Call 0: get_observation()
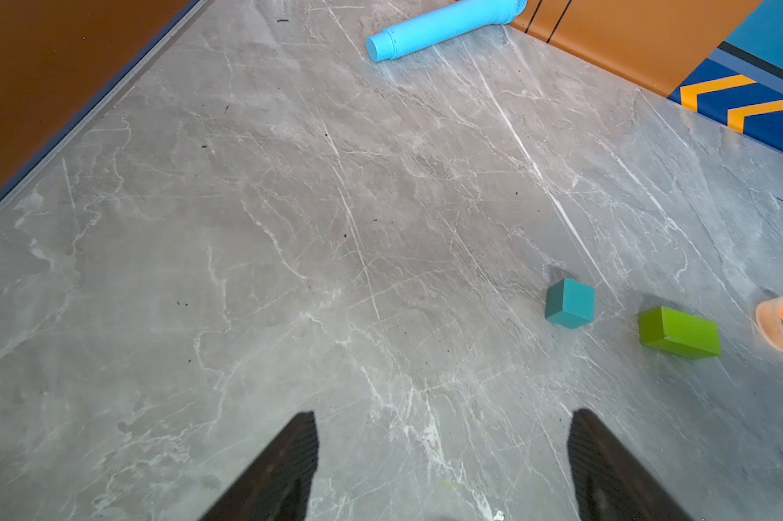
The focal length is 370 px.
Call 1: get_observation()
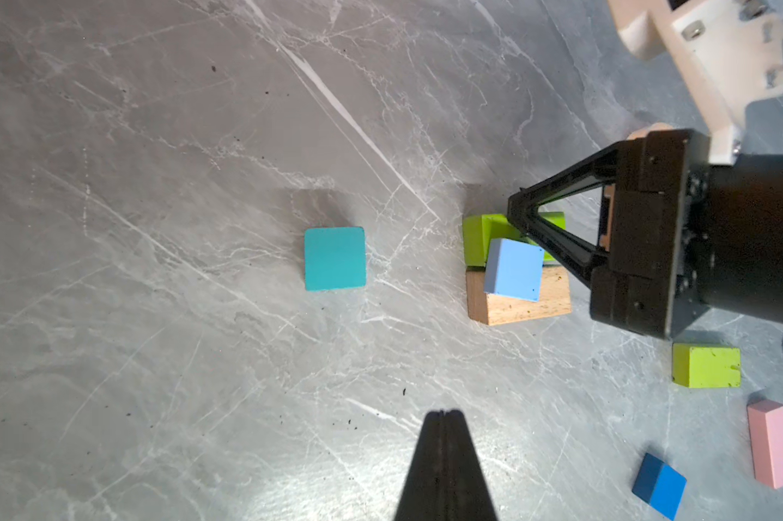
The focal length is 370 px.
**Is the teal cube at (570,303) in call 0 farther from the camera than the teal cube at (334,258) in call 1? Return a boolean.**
true

